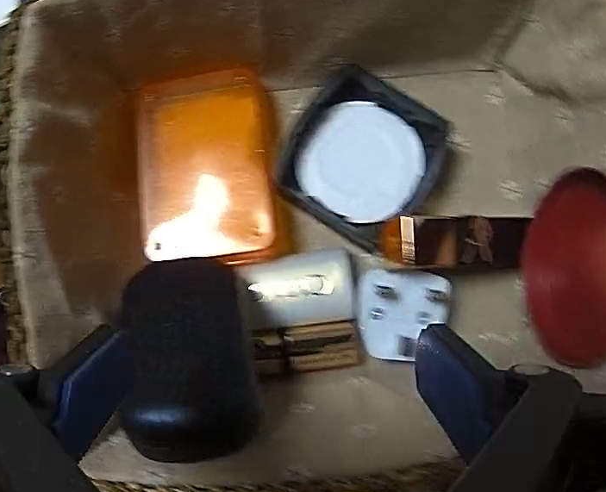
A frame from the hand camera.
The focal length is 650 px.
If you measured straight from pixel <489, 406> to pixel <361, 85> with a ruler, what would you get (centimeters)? 19.4 centimeters.
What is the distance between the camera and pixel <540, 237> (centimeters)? 25.1 centimeters.
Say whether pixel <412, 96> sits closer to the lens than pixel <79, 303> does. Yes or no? No.
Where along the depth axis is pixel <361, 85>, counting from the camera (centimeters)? 27.6 centimeters.
